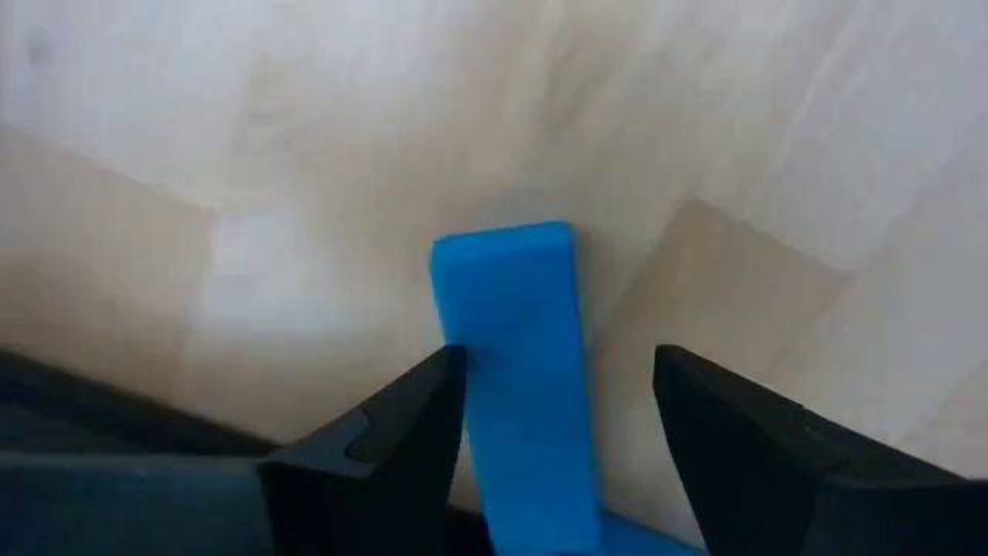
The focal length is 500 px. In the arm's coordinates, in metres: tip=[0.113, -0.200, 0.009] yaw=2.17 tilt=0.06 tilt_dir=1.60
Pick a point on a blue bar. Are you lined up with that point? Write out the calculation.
Blue bar: pixel (517, 371)
Going straight down, the gripper lands at: (543, 363)
Gap right in the image ≈ -0.005 m
Gap up in the image ≈ -0.002 m
Image right, in the arm's axes = (cos(yaw), sin(yaw)) = (cos(2.17), sin(2.17)) = (-0.564, 0.826)
Image up, in the arm's axes = (-sin(yaw), cos(yaw)) = (-0.826, -0.564)
Move = gap right * image right + gap up * image up = -0.005 * (-0.564, 0.826) + (-0.002) * (-0.826, -0.564) = (0.004, -0.003) m
New position = tip + move = (0.113, -0.200) + (0.004, -0.003) = (0.117, -0.203) m
Distance to move = sqrt(0.004^2 + (-0.003)^2) = 0.005 m
Lined up (within 0.02 m)? 0.005 < 0.02, so yes
